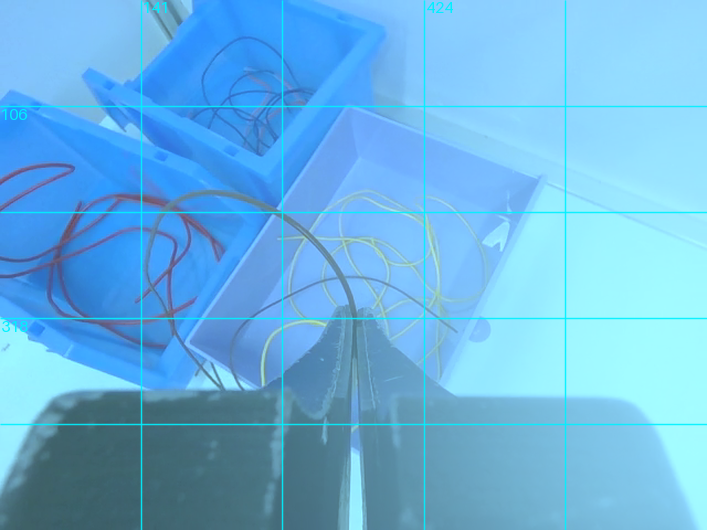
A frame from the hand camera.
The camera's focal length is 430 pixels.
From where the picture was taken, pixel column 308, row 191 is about 0.353 m away.
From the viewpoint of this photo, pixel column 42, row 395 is 0.374 m away.
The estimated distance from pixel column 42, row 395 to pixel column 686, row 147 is 0.558 m.
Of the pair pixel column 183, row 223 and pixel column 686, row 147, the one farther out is pixel column 183, row 223.
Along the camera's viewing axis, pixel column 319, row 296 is 0.368 m out.
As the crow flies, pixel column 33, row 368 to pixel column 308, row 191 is 0.297 m.
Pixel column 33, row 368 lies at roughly 0.385 m from the camera.
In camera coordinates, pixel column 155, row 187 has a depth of 0.383 m.
